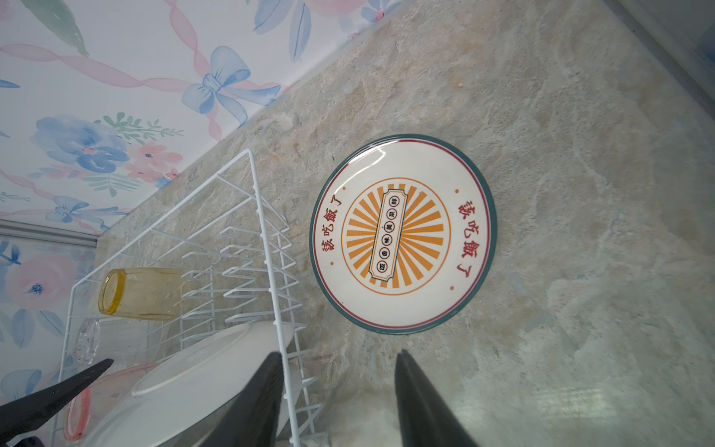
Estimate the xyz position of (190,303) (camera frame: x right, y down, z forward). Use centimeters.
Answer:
(-26.7, 13.4, 45.2)

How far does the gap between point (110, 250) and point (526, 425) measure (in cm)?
90.4

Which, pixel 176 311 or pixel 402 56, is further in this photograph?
pixel 176 311

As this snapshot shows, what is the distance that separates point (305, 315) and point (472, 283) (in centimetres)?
20.3

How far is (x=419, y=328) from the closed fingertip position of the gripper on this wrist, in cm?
15.7

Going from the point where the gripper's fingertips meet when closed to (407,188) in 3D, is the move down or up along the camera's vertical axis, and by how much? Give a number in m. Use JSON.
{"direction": "up", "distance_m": 0.087}

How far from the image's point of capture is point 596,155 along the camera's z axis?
21.6cm

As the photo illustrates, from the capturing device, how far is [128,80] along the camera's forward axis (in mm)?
408

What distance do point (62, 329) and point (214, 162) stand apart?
2.102 feet

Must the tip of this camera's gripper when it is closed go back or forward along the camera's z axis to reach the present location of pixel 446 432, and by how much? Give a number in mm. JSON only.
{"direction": "back", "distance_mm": 36}

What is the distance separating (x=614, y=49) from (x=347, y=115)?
0.905ft

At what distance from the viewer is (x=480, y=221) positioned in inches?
8.96

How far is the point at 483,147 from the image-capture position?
0.263 m

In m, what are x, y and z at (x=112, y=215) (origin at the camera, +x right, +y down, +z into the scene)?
(-0.633, -0.022, 0.702)

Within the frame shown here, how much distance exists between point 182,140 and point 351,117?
38.8 centimetres

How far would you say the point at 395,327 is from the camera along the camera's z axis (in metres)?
0.242

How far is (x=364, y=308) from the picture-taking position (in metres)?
0.266

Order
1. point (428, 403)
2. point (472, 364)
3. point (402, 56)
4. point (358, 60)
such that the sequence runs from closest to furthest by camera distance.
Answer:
point (428, 403)
point (472, 364)
point (402, 56)
point (358, 60)

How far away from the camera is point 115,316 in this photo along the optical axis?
36.8 centimetres

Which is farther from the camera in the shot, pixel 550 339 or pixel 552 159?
pixel 552 159

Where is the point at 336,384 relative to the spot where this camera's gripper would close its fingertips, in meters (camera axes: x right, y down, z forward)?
(-0.001, 0.122, 0.191)

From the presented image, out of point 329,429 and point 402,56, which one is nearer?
point 329,429

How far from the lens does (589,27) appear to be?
0.787ft

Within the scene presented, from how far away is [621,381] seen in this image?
0.596 ft

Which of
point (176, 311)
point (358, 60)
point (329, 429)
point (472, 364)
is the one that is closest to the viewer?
point (472, 364)

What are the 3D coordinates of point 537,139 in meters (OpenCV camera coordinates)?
(0.192, -0.075, 0.240)

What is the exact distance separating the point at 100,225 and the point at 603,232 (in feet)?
3.457
